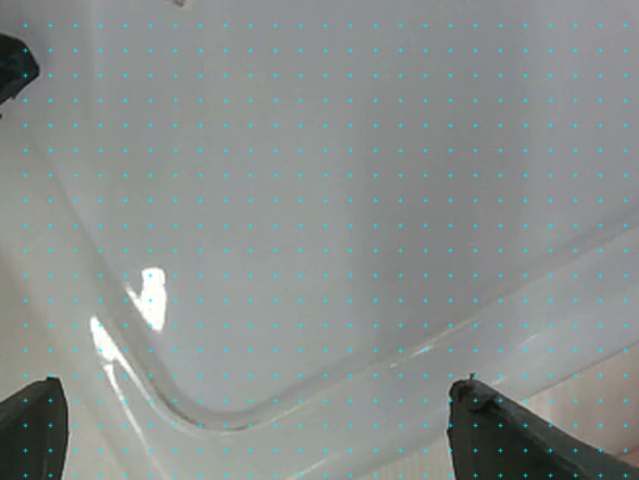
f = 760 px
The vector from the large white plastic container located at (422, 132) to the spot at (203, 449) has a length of 12.9 centimetres.
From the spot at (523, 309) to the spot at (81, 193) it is 15.3 centimetres.
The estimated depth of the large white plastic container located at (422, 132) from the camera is 24.9 centimetres.
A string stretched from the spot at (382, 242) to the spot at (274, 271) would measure 3.6 centimetres.
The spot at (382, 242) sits 25.0 centimetres from the camera.
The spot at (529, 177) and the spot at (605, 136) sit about 2.6 centimetres from each other.
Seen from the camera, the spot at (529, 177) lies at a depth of 24.6 centimetres.
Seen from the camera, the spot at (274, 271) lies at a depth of 25.3 centimetres.
